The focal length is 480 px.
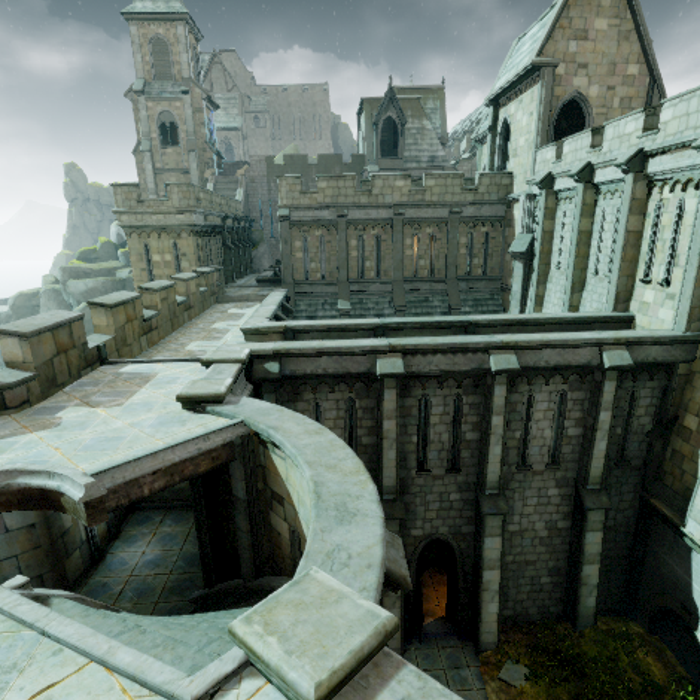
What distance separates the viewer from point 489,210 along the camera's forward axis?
1100 inches

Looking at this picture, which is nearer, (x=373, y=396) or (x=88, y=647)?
(x=88, y=647)

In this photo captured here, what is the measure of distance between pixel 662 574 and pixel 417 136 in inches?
1582

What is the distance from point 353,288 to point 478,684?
816 inches

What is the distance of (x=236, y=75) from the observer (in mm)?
82098

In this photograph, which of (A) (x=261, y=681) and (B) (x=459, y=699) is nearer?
(B) (x=459, y=699)

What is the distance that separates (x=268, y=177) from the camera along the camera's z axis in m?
47.2

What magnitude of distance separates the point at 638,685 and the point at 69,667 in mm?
16066

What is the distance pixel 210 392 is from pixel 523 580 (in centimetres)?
1279

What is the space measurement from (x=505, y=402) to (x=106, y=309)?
11.6 m

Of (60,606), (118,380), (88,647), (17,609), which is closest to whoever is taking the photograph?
(88,647)

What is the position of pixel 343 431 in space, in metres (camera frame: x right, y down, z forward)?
(-0.20, 2.50, 14.20)

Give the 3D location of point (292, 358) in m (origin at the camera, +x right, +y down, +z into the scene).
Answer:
(-1.60, 0.28, 13.38)

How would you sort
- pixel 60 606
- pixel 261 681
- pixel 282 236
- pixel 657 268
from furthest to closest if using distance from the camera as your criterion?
pixel 282 236, pixel 657 268, pixel 60 606, pixel 261 681

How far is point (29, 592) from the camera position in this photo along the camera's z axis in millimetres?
4441

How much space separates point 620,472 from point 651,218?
8489 millimetres

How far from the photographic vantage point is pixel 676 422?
14449mm

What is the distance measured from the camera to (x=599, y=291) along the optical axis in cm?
1917

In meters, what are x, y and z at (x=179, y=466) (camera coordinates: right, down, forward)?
(-2.72, 1.89, 7.48)

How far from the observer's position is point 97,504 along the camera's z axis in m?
6.48

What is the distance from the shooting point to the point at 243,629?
3.42m

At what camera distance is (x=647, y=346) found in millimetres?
13842
